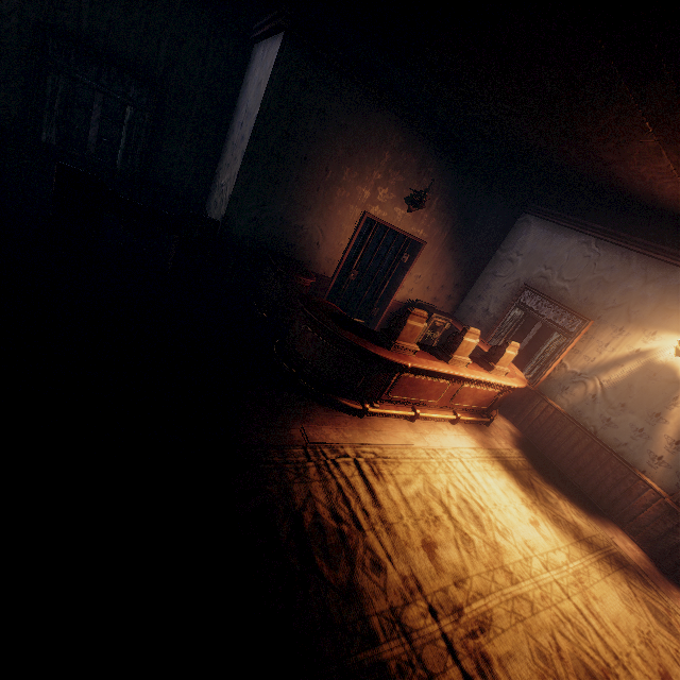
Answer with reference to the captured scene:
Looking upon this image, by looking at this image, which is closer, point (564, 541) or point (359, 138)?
point (564, 541)

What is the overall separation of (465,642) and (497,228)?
24.5ft

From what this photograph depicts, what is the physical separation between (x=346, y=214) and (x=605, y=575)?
6.28 metres

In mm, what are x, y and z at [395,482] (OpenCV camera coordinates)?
(619, 1587, 3775)

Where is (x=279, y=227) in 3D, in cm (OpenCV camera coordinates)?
(-102, -190, 577)

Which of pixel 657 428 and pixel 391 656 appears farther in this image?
pixel 657 428

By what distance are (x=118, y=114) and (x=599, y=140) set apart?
15327mm

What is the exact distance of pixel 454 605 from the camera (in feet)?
9.31

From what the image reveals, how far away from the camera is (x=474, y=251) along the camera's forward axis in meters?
7.79

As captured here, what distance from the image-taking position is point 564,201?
5.98m

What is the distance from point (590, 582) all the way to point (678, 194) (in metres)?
4.36

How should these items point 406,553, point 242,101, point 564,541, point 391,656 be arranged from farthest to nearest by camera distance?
point 242,101 > point 564,541 > point 406,553 > point 391,656

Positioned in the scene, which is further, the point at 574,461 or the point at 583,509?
the point at 574,461

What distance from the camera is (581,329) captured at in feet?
20.4

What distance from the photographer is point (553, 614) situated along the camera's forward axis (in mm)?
3229

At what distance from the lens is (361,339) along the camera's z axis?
4.30m

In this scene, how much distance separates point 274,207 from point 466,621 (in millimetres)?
5648

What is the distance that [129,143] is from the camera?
19.3 feet

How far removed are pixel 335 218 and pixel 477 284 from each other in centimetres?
421

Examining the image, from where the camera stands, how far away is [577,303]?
6449 mm

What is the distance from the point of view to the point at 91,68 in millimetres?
5211

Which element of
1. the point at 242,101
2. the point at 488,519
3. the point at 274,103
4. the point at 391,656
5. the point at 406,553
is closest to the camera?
the point at 391,656

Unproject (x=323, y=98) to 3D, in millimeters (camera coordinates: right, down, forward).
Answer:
(-240, -3521, 4953)
